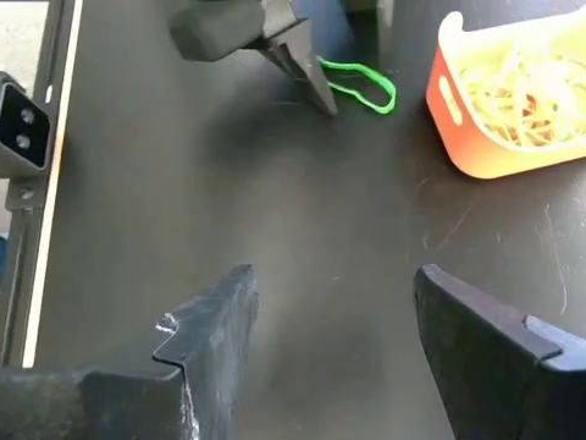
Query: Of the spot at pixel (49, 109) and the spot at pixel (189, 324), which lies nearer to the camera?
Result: the spot at pixel (189, 324)
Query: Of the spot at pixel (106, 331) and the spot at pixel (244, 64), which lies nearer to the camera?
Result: the spot at pixel (106, 331)
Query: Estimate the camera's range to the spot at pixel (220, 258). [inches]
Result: about 10.1 in
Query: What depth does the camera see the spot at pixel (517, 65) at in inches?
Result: about 10.4 in
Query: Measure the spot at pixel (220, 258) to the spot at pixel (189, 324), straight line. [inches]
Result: about 7.4 in
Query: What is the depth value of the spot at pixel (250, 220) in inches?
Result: about 10.4 in
